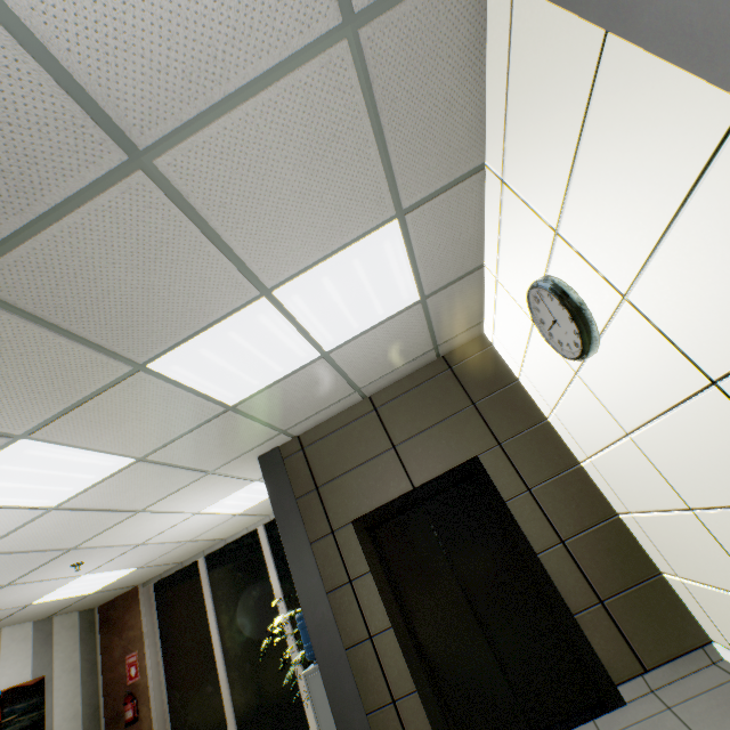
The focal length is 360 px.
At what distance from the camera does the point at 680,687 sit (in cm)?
269

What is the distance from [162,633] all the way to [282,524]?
5.22 metres

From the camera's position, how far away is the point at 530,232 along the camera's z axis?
86.3 inches

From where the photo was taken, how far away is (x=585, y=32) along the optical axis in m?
1.22

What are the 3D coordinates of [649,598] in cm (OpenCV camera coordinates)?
(235, 193, 301)

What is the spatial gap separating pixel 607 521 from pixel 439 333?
7.56 ft

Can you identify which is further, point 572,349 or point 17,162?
point 572,349

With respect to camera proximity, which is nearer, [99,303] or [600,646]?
[99,303]

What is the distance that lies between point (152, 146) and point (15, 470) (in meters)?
2.80

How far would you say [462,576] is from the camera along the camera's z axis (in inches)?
139

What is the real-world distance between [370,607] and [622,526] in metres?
2.44

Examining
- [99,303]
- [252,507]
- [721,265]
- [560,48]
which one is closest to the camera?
[721,265]

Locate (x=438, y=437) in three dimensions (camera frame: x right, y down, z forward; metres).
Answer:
(0.81, 0.79, 4.00)

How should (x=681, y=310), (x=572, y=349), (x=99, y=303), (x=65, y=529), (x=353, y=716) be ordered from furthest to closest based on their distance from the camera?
1. (x=65, y=529)
2. (x=353, y=716)
3. (x=572, y=349)
4. (x=99, y=303)
5. (x=681, y=310)

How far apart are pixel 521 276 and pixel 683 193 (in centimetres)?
142

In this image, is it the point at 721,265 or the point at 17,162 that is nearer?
the point at 721,265

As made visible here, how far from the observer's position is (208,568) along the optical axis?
7.14 m

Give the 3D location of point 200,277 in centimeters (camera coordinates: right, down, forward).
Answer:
(-94, -50, 209)

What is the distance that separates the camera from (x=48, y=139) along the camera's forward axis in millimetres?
1343

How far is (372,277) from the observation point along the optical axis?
106 inches

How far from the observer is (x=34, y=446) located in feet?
8.75

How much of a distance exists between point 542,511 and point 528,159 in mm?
3037

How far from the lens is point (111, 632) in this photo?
7.02 meters
